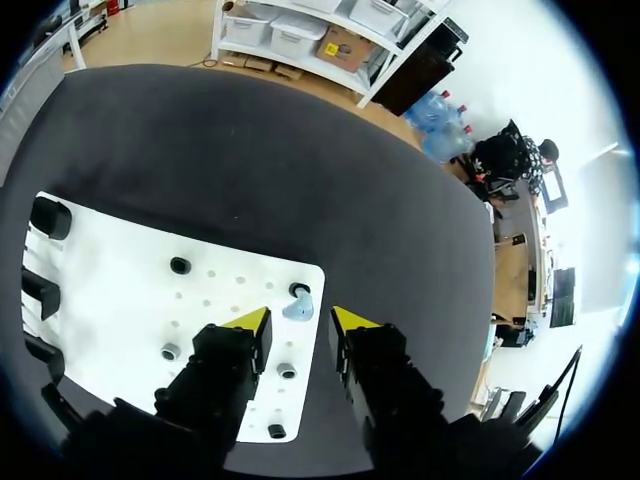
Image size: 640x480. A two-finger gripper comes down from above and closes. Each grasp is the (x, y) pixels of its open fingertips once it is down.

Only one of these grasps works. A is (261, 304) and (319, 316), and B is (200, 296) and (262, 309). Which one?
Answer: A

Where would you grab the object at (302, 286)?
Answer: [[272, 289], [319, 310]]

